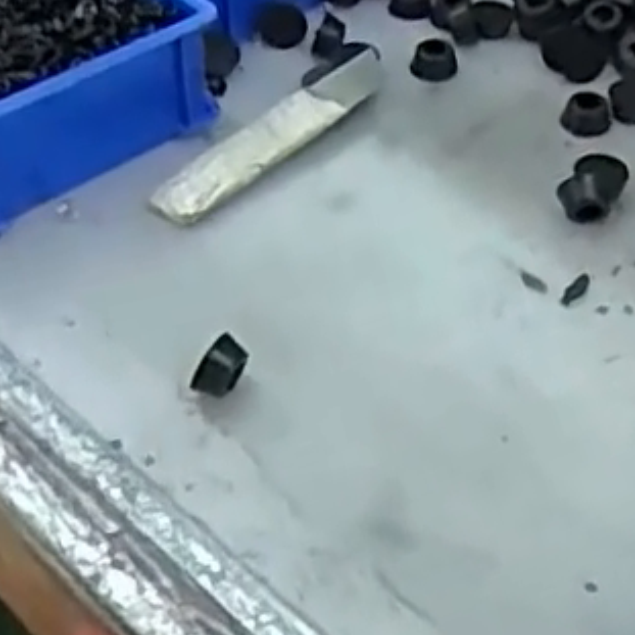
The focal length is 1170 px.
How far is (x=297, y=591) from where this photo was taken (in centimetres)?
40.8

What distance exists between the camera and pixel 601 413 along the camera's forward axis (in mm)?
448

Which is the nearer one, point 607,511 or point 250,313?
point 607,511

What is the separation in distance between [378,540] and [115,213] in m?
0.207

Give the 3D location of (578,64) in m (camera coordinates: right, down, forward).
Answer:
(0.135, -0.130, 0.590)

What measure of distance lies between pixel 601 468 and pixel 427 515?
6.5 centimetres

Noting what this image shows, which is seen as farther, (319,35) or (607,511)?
(319,35)

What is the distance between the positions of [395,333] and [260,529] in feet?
0.315

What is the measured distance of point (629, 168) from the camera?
533mm

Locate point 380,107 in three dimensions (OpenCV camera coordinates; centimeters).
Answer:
(3.2, -10.5, 58.3)

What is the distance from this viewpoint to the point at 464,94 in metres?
0.593

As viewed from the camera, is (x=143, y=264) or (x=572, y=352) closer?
(x=572, y=352)

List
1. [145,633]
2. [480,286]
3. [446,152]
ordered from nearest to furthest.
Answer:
[145,633] → [480,286] → [446,152]

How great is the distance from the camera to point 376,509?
427 mm

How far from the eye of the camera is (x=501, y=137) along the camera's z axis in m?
0.566

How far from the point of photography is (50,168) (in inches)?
21.03

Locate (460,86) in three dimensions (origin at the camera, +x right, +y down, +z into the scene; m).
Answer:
(0.074, -0.119, 0.597)

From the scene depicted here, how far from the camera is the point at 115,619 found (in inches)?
15.95

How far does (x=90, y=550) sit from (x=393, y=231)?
18.5cm

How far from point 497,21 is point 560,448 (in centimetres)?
27.5

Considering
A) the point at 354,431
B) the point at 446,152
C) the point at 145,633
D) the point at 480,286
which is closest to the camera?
the point at 145,633

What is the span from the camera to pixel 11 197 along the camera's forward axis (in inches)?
20.84

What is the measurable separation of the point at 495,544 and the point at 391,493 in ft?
0.133
